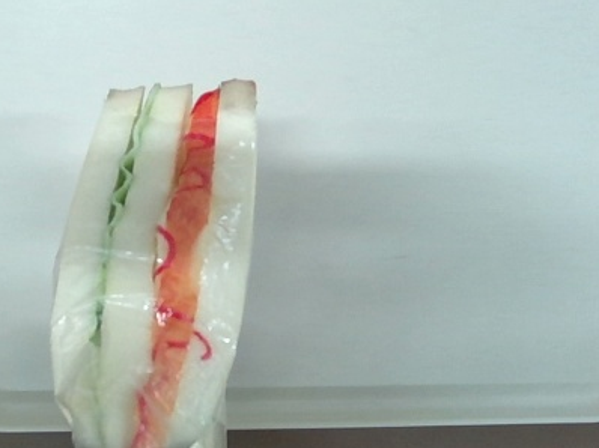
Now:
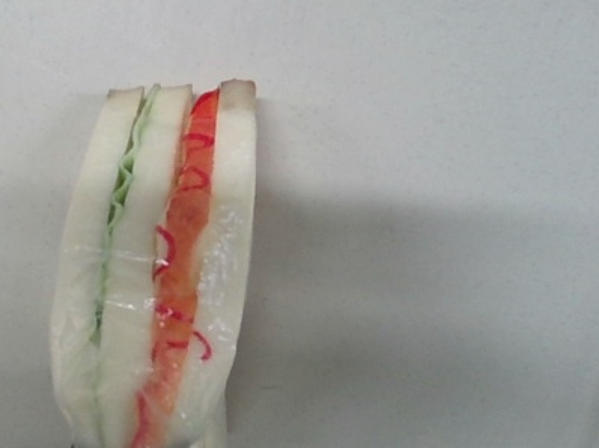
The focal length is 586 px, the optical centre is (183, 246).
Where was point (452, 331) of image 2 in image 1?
[544, 197]
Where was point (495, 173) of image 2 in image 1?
[575, 67]
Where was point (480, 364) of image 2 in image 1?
[567, 221]
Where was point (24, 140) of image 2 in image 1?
[209, 80]
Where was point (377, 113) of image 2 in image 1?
[481, 29]
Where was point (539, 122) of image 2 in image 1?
out of view
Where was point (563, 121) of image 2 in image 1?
out of view
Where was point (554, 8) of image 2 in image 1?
out of view
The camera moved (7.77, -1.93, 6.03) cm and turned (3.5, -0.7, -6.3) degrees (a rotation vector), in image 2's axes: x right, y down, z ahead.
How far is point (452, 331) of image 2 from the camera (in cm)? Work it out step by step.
Match in image 1: (544, 197)
Lens distortion: small
Corrected for the turn = (544, 197) rotated by (-3.5, 0.7, 6.3) degrees = (555, 273)
Parallax in x = 555 − 452 = 103 px
Pixels from centre = 555 − 183 = 372 px
Depth = (focal length × move right − pixels from centre × move ahead) / parallax = (586 × 7.77 − 372 × 6.03) / 103 = (4553.22 − 2243.16) / 103 = 2310.06 / 103 = 22.4 cm
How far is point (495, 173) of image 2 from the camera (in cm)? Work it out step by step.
Match in image 1: (575, 67)
Lens distortion: small
Corrected for the turn = (575, 67) rotated by (-3.5, 0.7, 6.3) degrees = (595, 148)
Parallax in x = 595 − 495 = 100 px
Pixels from centre = 595 − 183 = 412 px
Depth = (focal length × move right − pixels from centre × move ahead) / parallax = (586 × 7.77 − 412 × 6.03) / 100 = (4553.22 − 2484.36) / 100 = 2068.86 / 100 = 20.7 cm
